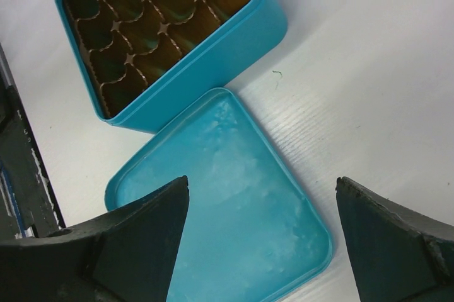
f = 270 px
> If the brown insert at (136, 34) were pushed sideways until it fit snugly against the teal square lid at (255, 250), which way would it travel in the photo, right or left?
Right
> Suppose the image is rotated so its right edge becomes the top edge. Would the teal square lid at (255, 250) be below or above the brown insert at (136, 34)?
Above
